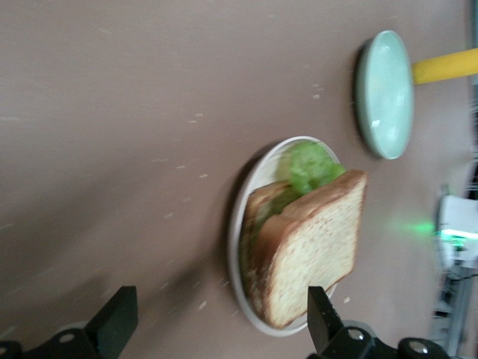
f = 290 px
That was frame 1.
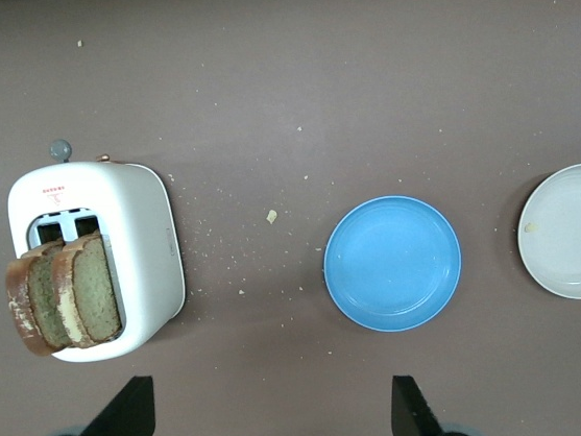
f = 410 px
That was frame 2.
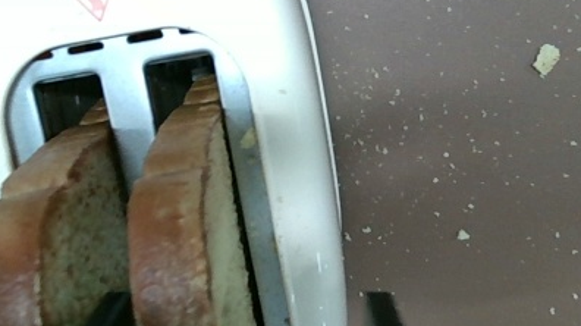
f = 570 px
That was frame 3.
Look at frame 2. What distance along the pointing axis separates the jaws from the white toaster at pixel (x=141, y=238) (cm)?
The forward distance from the fingertips along the approach axis to the white toaster at pixel (x=141, y=238) is 30.0 cm.
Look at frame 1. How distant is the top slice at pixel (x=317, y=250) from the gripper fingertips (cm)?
The straight-line distance between the gripper tips and the top slice at pixel (x=317, y=250) is 11.1 cm.
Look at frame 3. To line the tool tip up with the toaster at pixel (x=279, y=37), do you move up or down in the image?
In the wrist camera frame, the gripper points at the toaster at pixel (x=279, y=37) by going up.
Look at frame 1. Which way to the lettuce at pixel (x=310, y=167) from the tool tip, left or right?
Aligning the TCP with the lettuce at pixel (x=310, y=167) requires a shift to the right.
